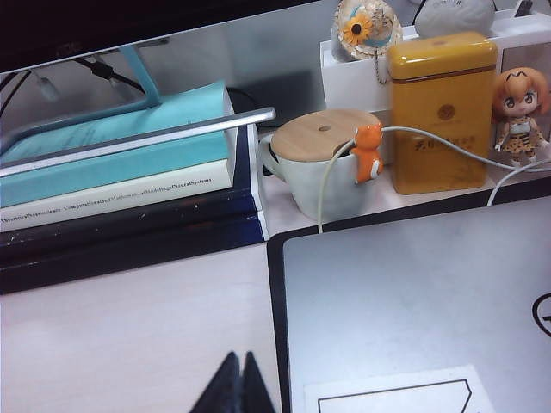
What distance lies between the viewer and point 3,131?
20.51 inches

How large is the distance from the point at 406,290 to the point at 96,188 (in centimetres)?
28.7

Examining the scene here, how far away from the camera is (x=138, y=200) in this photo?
14.50 inches

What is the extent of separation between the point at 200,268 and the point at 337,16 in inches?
11.20

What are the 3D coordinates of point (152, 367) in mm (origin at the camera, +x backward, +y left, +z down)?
(-273, 88, 113)

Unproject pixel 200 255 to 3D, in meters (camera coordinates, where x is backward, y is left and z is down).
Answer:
(-0.371, 0.076, 0.048)

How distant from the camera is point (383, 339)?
23.3 cm

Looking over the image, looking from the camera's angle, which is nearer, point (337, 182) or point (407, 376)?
point (407, 376)

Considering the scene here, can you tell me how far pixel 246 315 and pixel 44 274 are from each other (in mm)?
207

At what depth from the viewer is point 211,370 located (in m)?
0.262

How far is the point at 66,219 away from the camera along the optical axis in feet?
1.219

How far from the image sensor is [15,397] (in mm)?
270

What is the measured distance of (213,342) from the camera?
282 mm

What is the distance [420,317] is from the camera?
241 millimetres

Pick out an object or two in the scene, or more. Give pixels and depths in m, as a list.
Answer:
- yellow tin (442, 113): 0.349 m
- lidded mug (322, 169): 0.336 m

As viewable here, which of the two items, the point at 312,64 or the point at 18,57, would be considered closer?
the point at 18,57

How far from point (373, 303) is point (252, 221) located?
0.485 ft

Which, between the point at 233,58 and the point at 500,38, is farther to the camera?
the point at 233,58
